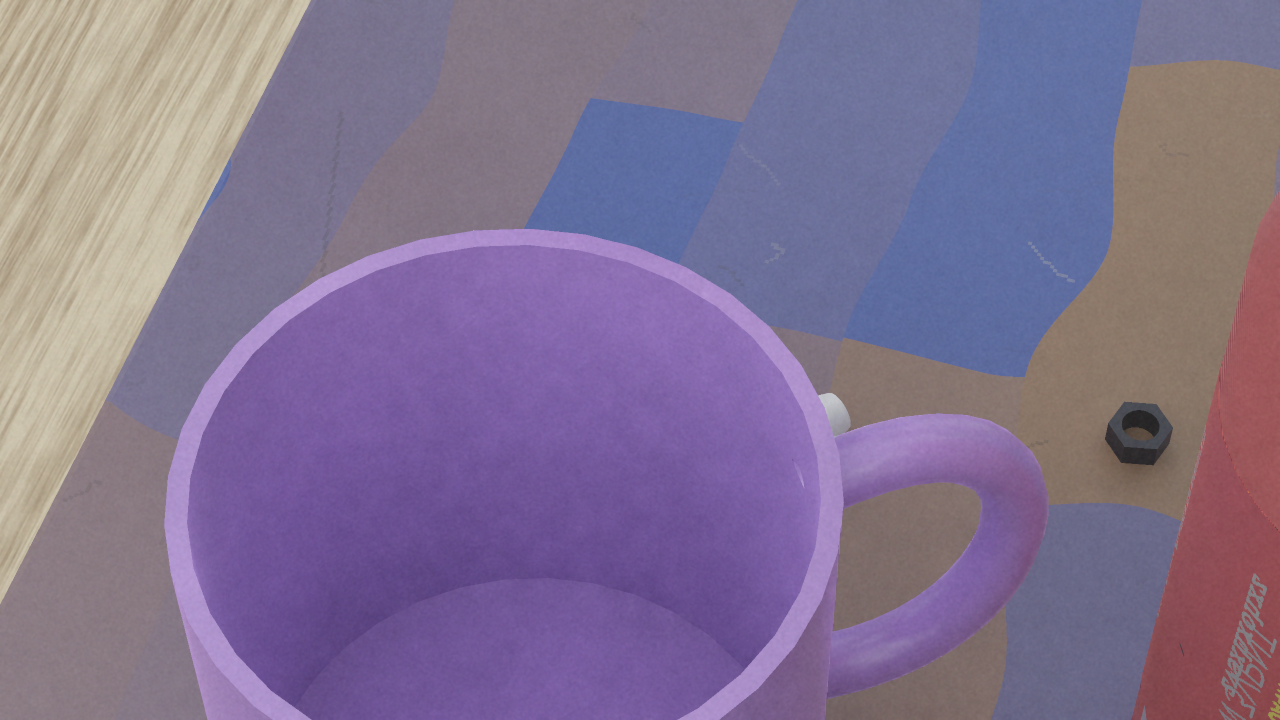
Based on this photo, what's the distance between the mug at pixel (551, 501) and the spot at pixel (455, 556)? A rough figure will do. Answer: 2 centimetres
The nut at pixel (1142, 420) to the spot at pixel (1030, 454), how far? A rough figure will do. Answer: 9 centimetres
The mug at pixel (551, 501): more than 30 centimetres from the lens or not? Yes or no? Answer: Yes
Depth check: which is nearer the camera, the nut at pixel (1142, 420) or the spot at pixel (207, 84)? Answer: The nut at pixel (1142, 420)
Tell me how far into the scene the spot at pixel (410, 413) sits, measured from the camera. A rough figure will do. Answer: 43 centimetres
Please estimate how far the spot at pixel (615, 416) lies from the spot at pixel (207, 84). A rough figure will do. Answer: 112 centimetres
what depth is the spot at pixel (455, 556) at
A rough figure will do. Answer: 47 centimetres
